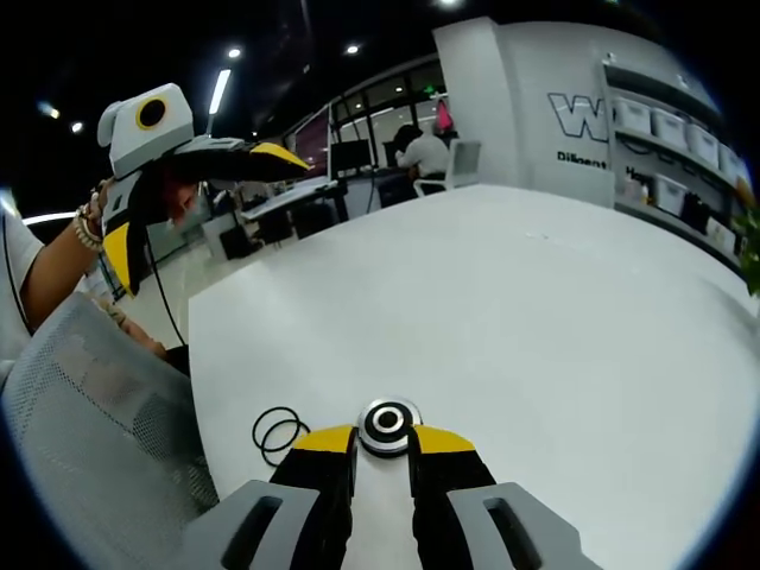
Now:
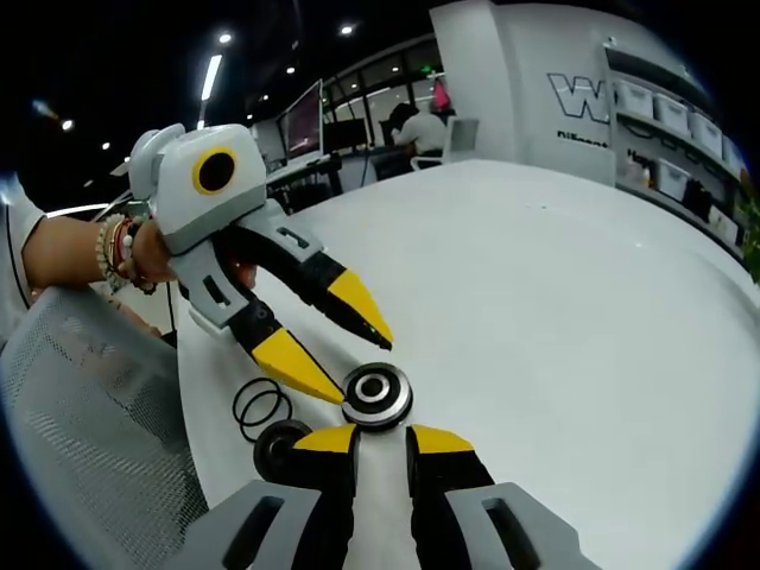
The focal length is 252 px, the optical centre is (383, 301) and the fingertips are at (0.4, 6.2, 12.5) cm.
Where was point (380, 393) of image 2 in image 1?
[395, 425]
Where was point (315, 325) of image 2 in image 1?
[326, 353]
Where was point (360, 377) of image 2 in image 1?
[377, 409]
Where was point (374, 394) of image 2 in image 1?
[389, 426]
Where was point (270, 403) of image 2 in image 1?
[289, 431]
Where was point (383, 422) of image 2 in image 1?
[397, 450]
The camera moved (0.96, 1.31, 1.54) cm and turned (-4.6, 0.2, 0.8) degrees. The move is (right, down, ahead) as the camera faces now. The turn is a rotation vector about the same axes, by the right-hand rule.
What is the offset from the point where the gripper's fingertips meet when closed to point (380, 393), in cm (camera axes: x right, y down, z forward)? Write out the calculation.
Match in image 1: (395, 425)
Lens distortion: too large to triangulate
Estimated depth ~ 13.1 cm
Right of the camera ~ -0.2 cm
Down from the camera ~ 5.0 cm
Offset = (right, down, depth) - fingertips = (-0.2, 5.0, 13.1) - (0.4, 6.2, 12.5) = (-0.6, -1.2, 0.6) cm
Would closing now pinch that exact spot? maybe
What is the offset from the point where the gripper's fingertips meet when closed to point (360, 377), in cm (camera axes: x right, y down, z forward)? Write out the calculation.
Match in image 1: (377, 409)
Lens distortion: small
Corrected for the turn = (377, 409) rotated by (4.6, -0.2, -0.8) degrees = (378, 386)
Parallax in x = 378 - 360 = 18 px
Pixels from centre = 378 - 383 = -5 px
Depth = (focal length * move right - pixels from centre * move ahead) / parallax = (252 * 0.96 - (-5) * 1.54) / 18 = (241.92 - (-7.7)) / 18 = 249.62 / 18 = 13.9 cm
Right of the camera = (x - centre x) * depth / focal length = (360 - 383) * 13.9 / 252 = -1.3 cm
Down from the camera = (y - centre y) * depth / focal length = (377 - 301) * 13.9 / 252 = 4.2 cm
Offset = (right, down, depth) - fingertips = (-1.3, 4.2, 13.9) - (0.4, 6.2, 12.5) = (-1.7, -2.0, 1.4) cm
Would closing now pinch that exact spot? no
